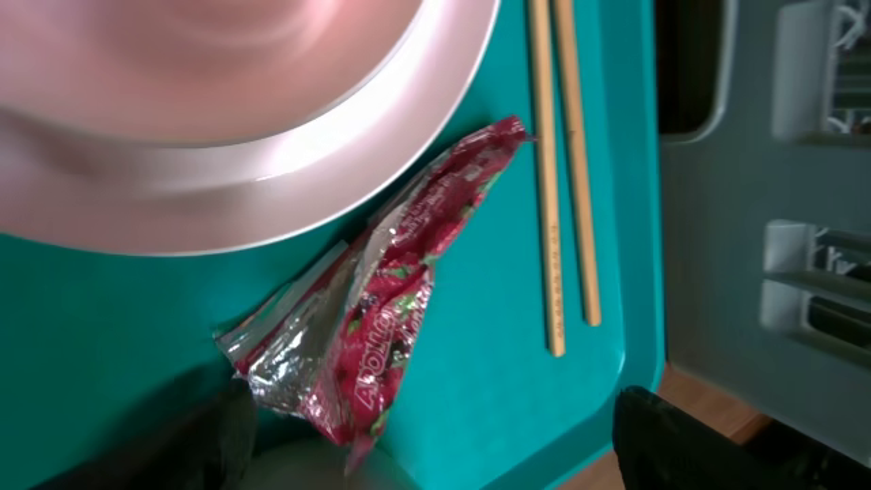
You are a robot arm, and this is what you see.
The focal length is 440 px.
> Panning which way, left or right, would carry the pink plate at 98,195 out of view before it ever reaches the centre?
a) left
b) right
b)
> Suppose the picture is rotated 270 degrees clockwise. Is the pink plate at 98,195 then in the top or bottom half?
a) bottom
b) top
a)
